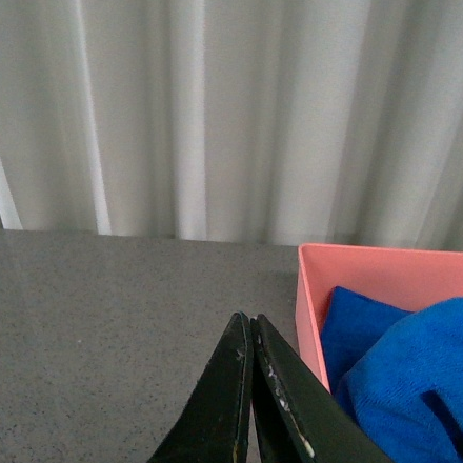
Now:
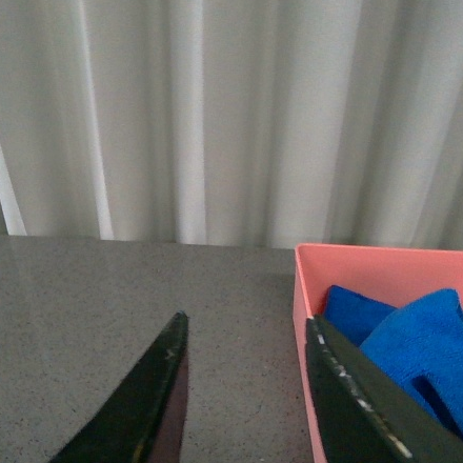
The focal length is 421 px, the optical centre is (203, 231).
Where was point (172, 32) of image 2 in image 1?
[172, 19]
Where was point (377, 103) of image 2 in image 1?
[385, 96]
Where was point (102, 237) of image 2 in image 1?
[100, 232]
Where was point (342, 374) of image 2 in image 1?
on the gripper
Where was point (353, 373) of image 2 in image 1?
on the gripper
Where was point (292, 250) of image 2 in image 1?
[294, 248]
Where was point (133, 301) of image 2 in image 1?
[130, 300]
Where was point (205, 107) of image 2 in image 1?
[206, 100]
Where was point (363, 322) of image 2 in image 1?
[368, 325]
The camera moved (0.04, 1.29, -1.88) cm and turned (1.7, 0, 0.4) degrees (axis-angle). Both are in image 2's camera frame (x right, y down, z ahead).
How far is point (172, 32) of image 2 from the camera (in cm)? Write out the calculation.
Same point in image 1: (172, 19)
Lens distortion: small
Without the rotation = (172, 19) rotated by (-1.7, 0, -0.4) degrees = (171, 35)
Disparity in y = 35 - 32 = 3 px, too small to triangulate
Estimated depth ≈ 57.4 cm
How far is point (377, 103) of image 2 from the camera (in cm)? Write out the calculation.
Same point in image 1: (385, 96)
Lens distortion: small
Without the rotation = (385, 96) rotated by (-1.7, 0, -0.4) degrees = (382, 108)
Disparity in x = 382 - 377 = 5 px, too small to triangulate
Estimated depth ≈ 61.4 cm
